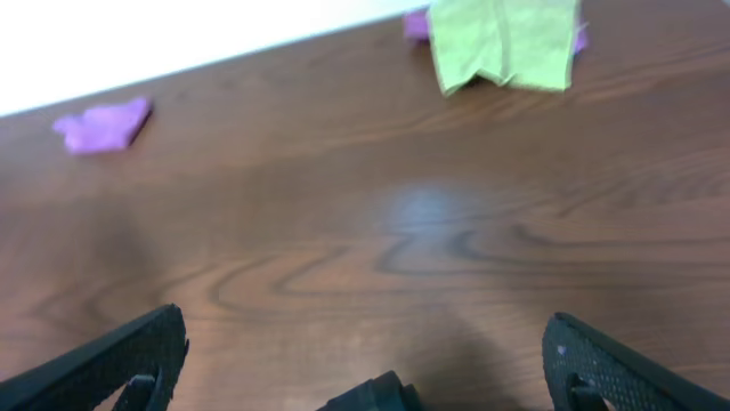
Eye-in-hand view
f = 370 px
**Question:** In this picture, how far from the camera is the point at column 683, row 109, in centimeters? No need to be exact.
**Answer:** 48 cm.

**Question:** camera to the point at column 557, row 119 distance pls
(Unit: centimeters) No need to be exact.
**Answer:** 52 cm.

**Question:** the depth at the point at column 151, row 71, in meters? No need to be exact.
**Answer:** 0.89 m.

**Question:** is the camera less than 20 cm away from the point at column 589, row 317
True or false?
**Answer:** False.

